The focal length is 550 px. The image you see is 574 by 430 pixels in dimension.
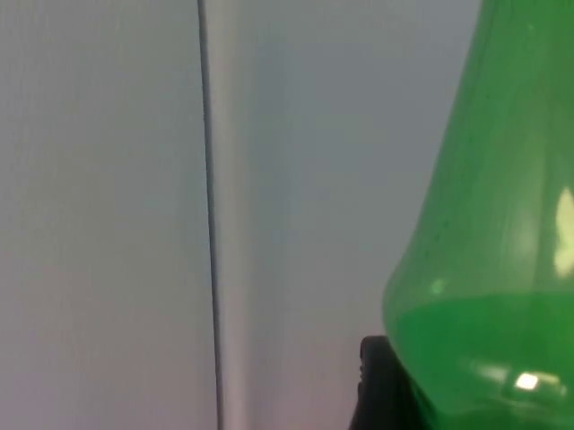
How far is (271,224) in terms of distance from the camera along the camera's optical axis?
23.3cm

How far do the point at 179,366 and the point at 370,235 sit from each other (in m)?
0.106

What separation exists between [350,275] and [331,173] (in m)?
0.052

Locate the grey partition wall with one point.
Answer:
(108,178)

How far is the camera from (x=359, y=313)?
27.0 cm

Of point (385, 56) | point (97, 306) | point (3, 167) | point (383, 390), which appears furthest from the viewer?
point (385, 56)

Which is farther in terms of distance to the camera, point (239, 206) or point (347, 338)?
point (347, 338)

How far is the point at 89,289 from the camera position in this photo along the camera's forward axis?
7.94 inches

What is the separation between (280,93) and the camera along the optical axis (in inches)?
8.77

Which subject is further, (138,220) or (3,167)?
(138,220)

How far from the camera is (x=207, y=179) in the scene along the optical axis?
216mm

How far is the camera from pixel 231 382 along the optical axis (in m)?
0.239

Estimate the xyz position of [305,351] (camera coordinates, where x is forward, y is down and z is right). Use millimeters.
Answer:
(257, 59, 7)

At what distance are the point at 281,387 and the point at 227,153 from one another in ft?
0.365

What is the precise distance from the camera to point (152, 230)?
20.9cm

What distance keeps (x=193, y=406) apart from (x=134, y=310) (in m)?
0.050

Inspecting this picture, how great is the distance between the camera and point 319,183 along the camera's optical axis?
0.794 ft

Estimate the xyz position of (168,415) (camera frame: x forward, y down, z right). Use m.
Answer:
(0.224, 0.077, -0.049)
